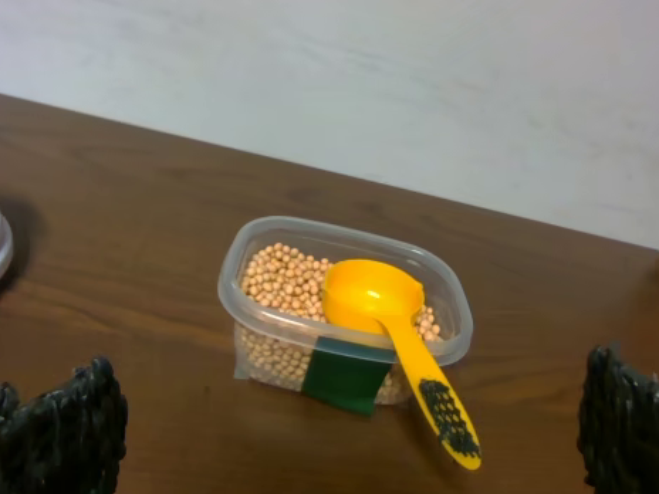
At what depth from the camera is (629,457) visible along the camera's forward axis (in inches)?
2.86

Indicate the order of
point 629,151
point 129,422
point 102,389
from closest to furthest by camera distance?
point 102,389, point 129,422, point 629,151

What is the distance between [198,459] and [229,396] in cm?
4.4

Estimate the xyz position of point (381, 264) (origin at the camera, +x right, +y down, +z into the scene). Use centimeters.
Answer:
(3.6, 1.2, 31.7)

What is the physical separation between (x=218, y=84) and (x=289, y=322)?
408 mm

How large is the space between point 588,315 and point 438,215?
209 millimetres

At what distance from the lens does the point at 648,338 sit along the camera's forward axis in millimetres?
445

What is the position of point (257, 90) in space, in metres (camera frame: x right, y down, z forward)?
(-0.087, -0.192, 0.566)

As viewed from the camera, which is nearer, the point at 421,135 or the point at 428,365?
the point at 428,365

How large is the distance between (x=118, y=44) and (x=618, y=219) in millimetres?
710

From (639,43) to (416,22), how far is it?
0.898 feet

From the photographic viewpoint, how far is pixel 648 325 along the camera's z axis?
470 millimetres

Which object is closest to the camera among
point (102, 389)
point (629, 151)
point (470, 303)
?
point (102, 389)

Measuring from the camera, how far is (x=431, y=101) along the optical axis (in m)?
0.572

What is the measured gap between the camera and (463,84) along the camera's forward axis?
0.562 metres

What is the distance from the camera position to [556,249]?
1.899 ft

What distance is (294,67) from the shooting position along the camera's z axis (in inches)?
21.74

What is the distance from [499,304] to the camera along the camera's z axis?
439 mm

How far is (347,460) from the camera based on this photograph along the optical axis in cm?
26.8

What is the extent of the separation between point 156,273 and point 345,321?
0.567 ft

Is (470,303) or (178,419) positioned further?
(470,303)

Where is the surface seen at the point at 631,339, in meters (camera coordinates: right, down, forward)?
(0.291, 0.090, 0.433)

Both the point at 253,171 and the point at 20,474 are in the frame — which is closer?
the point at 20,474
